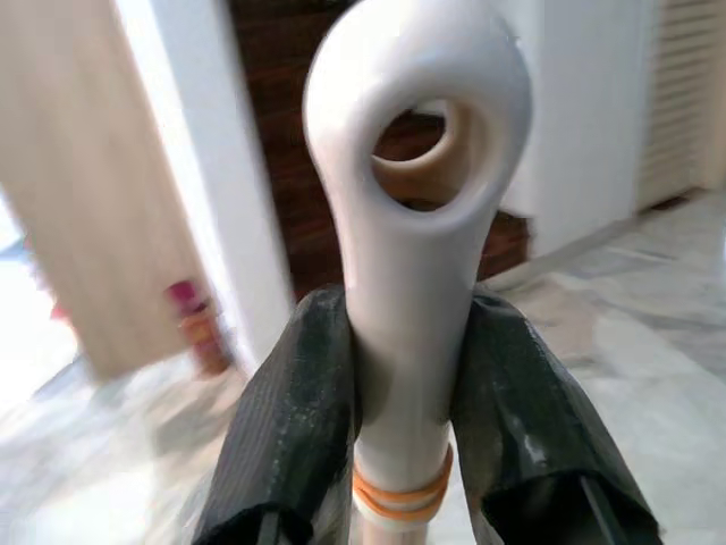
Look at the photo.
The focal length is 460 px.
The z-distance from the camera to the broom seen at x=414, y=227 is 62 millimetres.
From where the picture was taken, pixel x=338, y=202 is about 65 millimetres away.
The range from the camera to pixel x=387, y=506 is 96 millimetres.
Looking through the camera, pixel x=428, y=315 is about 70 millimetres away.
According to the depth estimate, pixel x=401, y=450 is 89 millimetres from the camera.
